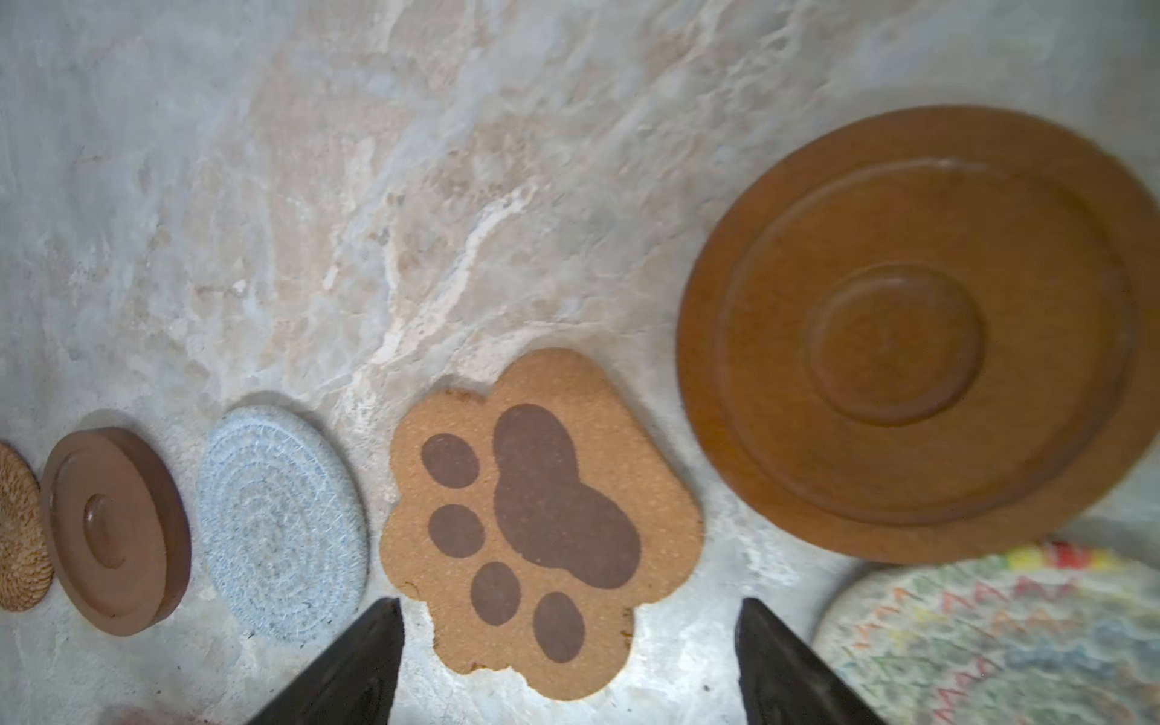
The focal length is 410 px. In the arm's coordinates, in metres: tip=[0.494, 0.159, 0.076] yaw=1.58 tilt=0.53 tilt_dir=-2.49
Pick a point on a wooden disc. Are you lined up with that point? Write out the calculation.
Wooden disc: pixel (910, 339)
Where the gripper would land: (601, 539)
Offset right in the image ≈ 0.086 m
Offset up in the image ≈ 0.062 m
Image right, in the arm's axes = (cos(yaw), sin(yaw)) = (cos(1.58), sin(1.58)) = (-0.009, 1.000)
Image up, in the arm's axes = (-sin(yaw), cos(yaw)) = (-1.000, -0.009)
Move = offset right * image right + offset up * image up = 0.086 * (-0.009, 1.000) + 0.062 * (-1.000, -0.009) = (-0.063, 0.085) m
Goal = tip + move = (0.494, 0.159) + (-0.063, 0.085) = (0.431, 0.244) m
Length of the move = sqrt((-0.063)^2 + 0.085^2) = 0.106 m
Lined up (within 0.02 m)? 0.106 >= 0.02, so no
